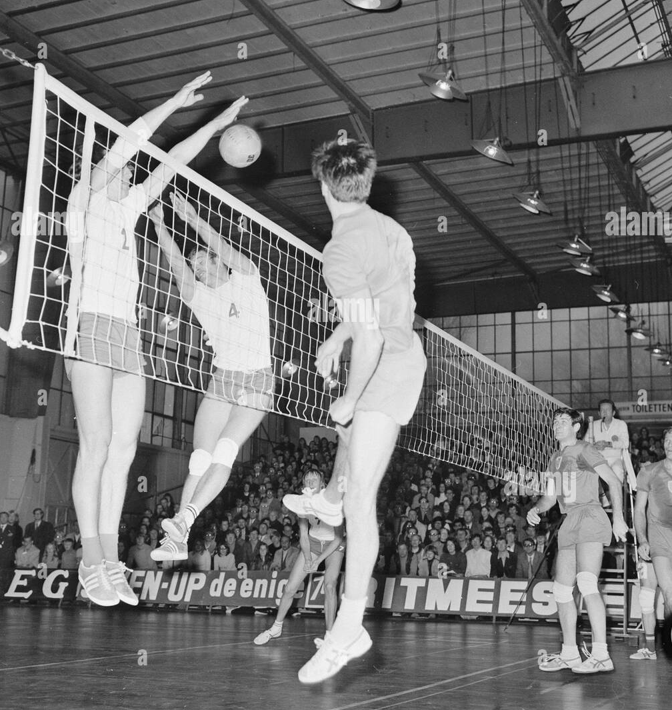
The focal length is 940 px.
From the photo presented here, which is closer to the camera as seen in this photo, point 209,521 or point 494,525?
point 494,525

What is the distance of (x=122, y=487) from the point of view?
19.7 feet

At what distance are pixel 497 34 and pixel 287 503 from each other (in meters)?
12.4

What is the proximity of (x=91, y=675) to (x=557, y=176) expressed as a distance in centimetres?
1839

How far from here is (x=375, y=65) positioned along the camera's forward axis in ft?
54.6

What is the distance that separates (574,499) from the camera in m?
8.18

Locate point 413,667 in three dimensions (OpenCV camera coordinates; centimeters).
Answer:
(66, 267, 808)

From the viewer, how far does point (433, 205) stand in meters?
24.2

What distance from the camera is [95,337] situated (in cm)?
555

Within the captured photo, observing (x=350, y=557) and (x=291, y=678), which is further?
(x=291, y=678)

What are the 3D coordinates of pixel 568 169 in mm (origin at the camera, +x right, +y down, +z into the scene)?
(5511, -4397, 22199)

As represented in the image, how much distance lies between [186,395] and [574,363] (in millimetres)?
13898

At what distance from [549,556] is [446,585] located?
7.04 feet

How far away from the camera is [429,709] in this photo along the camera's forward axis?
5.47 m

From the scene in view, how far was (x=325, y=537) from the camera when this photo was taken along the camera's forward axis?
34.9 ft

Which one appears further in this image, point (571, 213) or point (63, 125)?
point (571, 213)

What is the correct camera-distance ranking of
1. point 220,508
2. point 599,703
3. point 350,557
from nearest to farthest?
point 350,557 → point 599,703 → point 220,508

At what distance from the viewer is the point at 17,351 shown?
23893 millimetres

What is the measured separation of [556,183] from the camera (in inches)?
901

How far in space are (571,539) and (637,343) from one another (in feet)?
87.7

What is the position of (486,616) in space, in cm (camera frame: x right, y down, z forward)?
(249, 433, 1561)

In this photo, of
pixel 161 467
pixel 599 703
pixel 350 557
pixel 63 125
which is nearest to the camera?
pixel 350 557

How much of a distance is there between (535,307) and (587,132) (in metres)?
15.4
